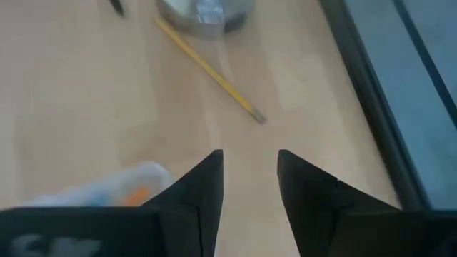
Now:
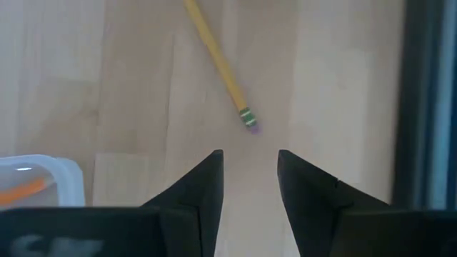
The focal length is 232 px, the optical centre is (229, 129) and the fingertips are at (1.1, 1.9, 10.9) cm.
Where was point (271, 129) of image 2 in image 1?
[275, 124]
